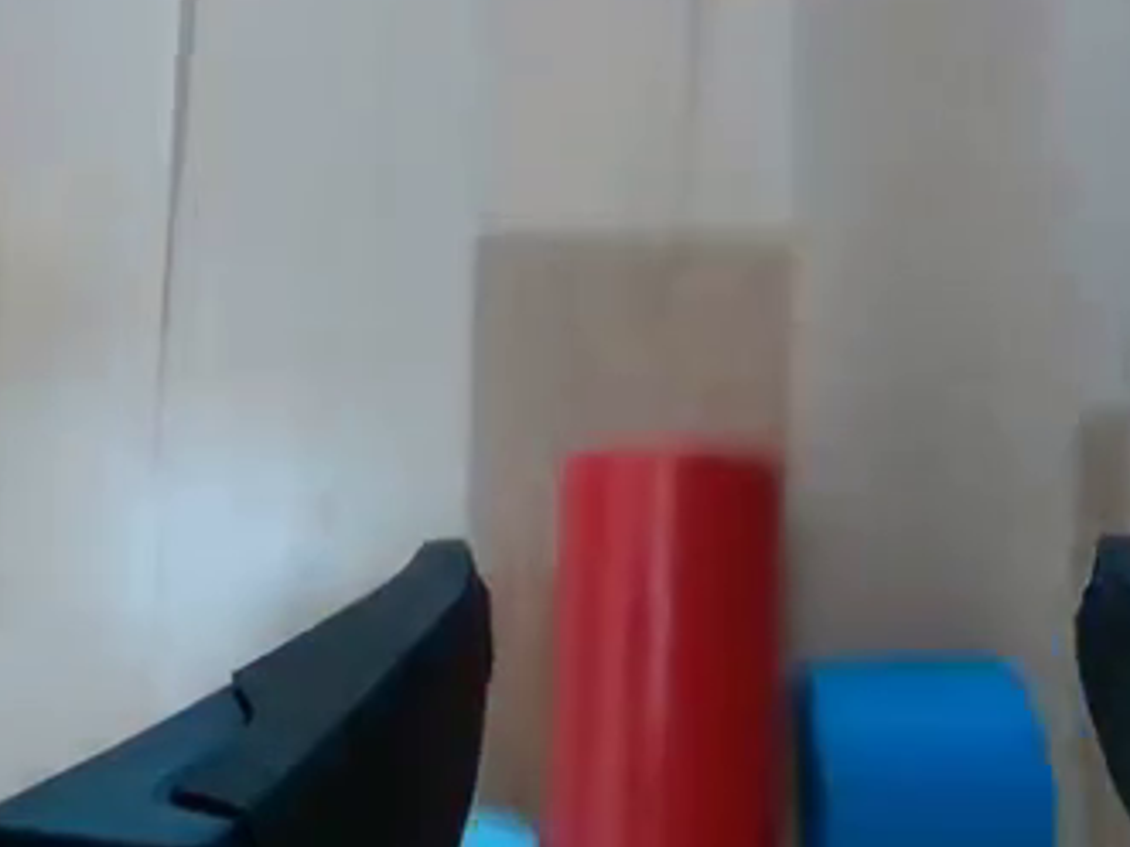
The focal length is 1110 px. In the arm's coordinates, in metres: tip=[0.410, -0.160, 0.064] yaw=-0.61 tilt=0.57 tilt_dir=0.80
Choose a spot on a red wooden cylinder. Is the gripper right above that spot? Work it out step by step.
Red wooden cylinder: at (667, 701)
Where the gripper would land: (743, 608)
Offset right in the picture ≈ -0.009 m
Offset up in the picture ≈ -0.011 m
Picture right, in the arm's axes = (cos(yaw), sin(yaw)) = (cos(-0.61), sin(-0.61)) = (0.820, -0.573)
Picture up, in the arm's axes = (-sin(yaw), cos(yaw)) = (0.573, 0.820)
Move = offset right × picture right + offset up × picture up = -0.009 × (0.820, -0.573) + (-0.011) × (0.573, 0.820) = (-0.014, -0.004) m
Target = tip + move = (0.410, -0.160) + (-0.014, -0.004) = (0.396, -0.164) m
Distance to move = √((-0.014)² + (-0.004)²) = 0.015 m
Lined up (within 0.02 m)? 0.015 < 0.02, so yes
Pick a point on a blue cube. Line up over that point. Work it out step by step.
Blue cube: at (923, 800)
Where the gripper would land: (743, 608)
Offset right in the picture ≈ 0.024 m
Offset up in the picture ≈ -0.024 m
Picture right, in the arm's axes = (cos(yaw), sin(yaw)) = (cos(-0.61), sin(-0.61)) = (0.820, -0.573)
Picture up, in the arm's axes = (-sin(yaw), cos(yaw)) = (0.573, 0.820)
Move = offset right × picture right + offset up × picture up = 0.024 × (0.820, -0.573) + (-0.024) × (0.573, 0.820) = (0.006, -0.033) m
Target = tip + move = (0.410, -0.160) + (0.006, -0.033) = (0.416, -0.193) m
Distance to move = √(0.006² + (-0.033)²) = 0.034 m
Lined up before moving (within 0.02 m)? 0.034 ≥ 0.02, so no
